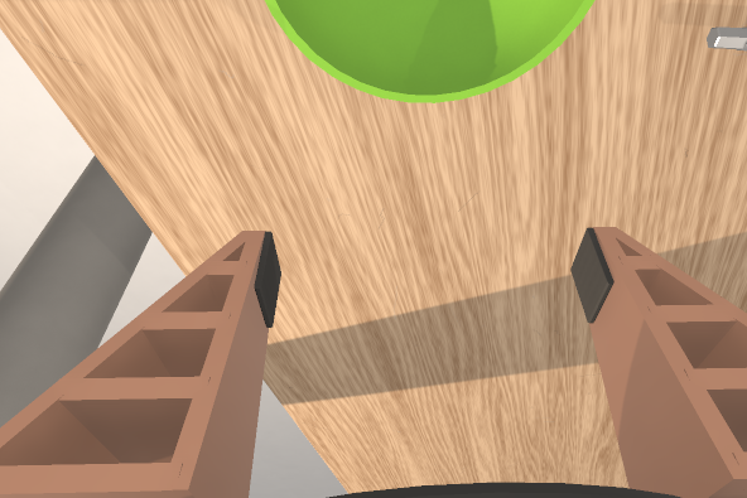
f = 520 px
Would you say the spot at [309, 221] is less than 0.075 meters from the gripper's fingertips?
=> No
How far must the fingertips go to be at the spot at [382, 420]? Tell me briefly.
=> 0.318 meters, roughly.
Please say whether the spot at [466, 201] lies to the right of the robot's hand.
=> Yes
